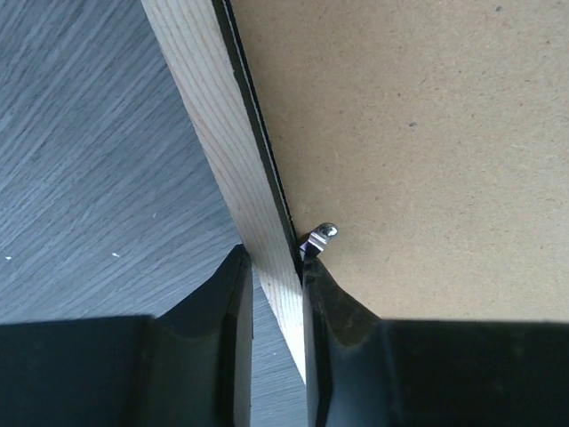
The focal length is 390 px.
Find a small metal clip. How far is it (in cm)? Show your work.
Pixel: (314, 240)
Opposite edges: (300, 253), (336, 226)
Span in the image = √((336 − 300)² + (253 − 226)²) = 45 px
Real span ≈ 1.7 cm
Depth = focal length × real span ÷ span in the image = 390 × 1.7 ÷ 45 = 14.7 cm
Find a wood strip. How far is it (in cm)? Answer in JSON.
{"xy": [183, 20], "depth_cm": 8.6}
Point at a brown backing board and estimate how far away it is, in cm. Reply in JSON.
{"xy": [466, 122], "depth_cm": 10.4}
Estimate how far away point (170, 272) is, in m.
0.180
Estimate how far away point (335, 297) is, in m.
0.097
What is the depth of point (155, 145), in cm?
13.1
